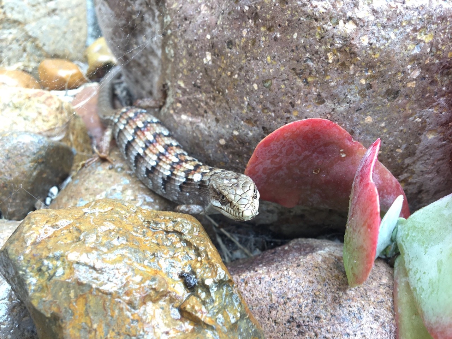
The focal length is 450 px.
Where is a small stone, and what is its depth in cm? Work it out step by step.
Location: (109, 186)
Edges: (67, 184), (174, 204)
Size in the image = √((174 − 67)² + (204 − 184)²) = 109 px
True size ≈ 7.2 cm
Depth = focal length × true size / size in the image = 450 × 7.2 / 109 = 29.7 cm
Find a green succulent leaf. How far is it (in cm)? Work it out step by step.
Location: (388, 225)
Edges: (375, 258), (400, 194)
Size in the image = √((400 − 375)² + (258 − 194)²) = 69 px
True size ≈ 3.2 cm
Depth = focal length × true size / size in the image = 450 × 3.2 / 69 = 20.9 cm
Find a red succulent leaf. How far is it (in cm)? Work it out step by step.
Location: (315, 166)
Edges: (251, 156), (399, 184)
Size in the image = √((399 − 251)² + (184 − 156)²) = 151 px
True size ≈ 7.5 cm
Depth = focal length × true size / size in the image = 450 × 7.5 / 151 = 22.4 cm
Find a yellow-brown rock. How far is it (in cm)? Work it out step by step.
Location: (59, 74)
Edges: (37, 70), (85, 79)
Size in the image = √((85 − 37)² + (79 − 70)²) = 49 px
True size ≈ 3.1 cm
Depth = focal length × true size / size in the image = 450 × 3.1 / 49 = 28.5 cm
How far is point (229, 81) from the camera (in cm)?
24.8
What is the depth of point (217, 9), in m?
0.24
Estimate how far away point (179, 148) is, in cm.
30.0
